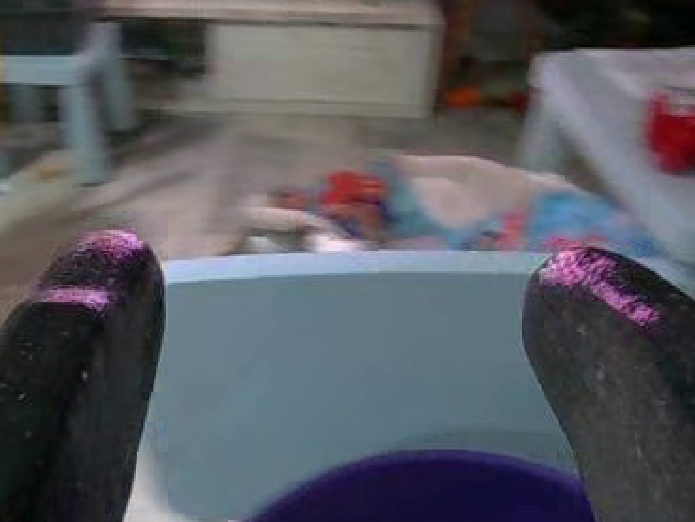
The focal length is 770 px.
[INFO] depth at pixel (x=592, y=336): 9 centimetres.
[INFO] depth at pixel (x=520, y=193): 125 centimetres.
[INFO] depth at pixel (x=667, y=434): 7 centimetres.
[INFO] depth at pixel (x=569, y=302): 10 centimetres.
